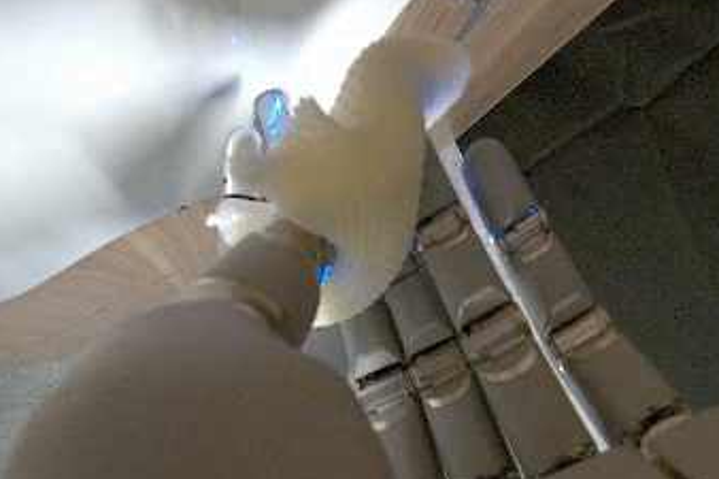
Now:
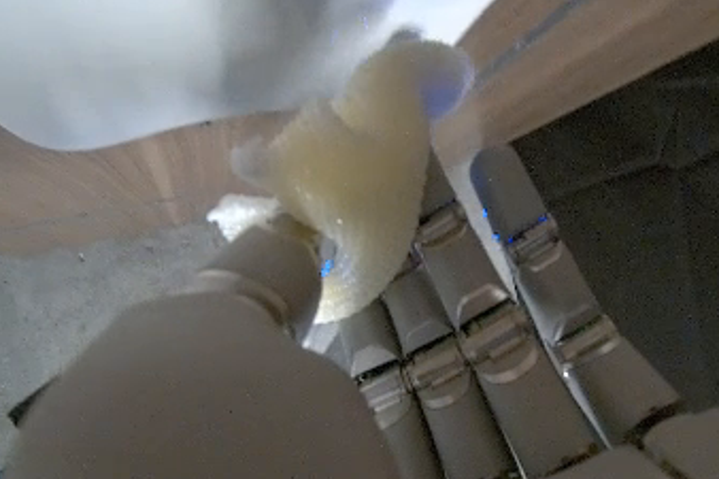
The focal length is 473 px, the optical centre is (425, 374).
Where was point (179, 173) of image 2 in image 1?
[172, 251]
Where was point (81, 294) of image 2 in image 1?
hidden
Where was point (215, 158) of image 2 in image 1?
[200, 230]
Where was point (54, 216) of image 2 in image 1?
[74, 320]
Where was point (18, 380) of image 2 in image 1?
hidden
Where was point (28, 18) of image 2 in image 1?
[8, 192]
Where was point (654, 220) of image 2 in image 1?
[631, 162]
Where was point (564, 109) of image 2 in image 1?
[519, 78]
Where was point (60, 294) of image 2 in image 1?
hidden
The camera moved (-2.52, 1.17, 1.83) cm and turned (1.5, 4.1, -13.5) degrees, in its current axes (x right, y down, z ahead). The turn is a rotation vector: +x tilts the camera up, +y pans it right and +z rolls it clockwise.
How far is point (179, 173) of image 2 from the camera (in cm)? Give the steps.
Match in image 1: (172, 251)
Lens distortion: small, but non-square pixels can throw off triangulation
Estimated depth ≈ 43.0 cm
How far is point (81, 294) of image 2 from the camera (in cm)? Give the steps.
Match in image 1: hidden, so can't triangulate
Estimated depth ≈ 66.6 cm
